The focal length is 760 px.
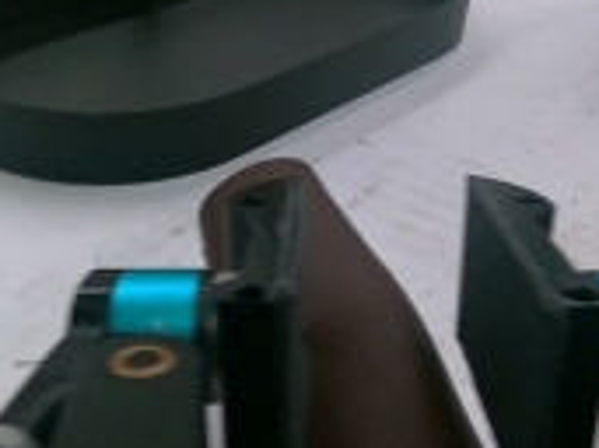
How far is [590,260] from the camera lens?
26.5cm

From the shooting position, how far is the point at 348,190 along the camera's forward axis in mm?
290

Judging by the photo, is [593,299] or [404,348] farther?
[404,348]

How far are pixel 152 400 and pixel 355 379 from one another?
4.4 centimetres

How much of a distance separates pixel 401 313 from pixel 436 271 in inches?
5.08

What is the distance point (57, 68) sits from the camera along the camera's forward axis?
0.354m

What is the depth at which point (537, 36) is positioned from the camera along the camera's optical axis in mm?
426

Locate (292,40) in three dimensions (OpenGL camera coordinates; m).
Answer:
(-0.003, 0.096, -0.399)

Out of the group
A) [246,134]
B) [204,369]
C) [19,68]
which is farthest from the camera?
[19,68]

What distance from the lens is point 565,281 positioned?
8.5cm

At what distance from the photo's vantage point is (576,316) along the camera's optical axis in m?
0.081

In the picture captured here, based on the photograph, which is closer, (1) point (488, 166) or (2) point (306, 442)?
(2) point (306, 442)

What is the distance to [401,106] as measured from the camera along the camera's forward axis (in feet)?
1.142

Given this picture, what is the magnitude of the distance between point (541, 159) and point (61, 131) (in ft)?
0.629

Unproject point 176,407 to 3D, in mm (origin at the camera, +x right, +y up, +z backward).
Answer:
(-11, -16, -68)

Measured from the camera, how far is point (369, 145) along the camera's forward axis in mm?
318

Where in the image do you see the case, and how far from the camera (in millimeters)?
(369, 432), 96 millimeters

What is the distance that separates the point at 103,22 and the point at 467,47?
0.191 meters
